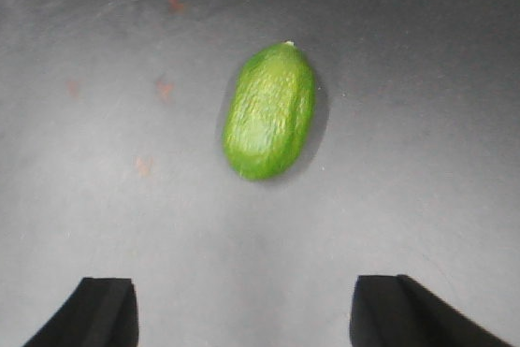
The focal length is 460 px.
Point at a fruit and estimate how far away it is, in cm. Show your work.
Pixel: (268, 119)
Opposite edges: (252, 179), (290, 42)
Size in the image = √((290 - 252)² + (179 - 42)²) = 142 px
Actual size ≈ 7.9 cm
Distance = focal length · actual size / size in the image = 460 · 7.9 / 142 = 25.6 cm
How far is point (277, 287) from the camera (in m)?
0.28
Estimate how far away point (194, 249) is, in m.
0.28
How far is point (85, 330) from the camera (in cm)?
9.1
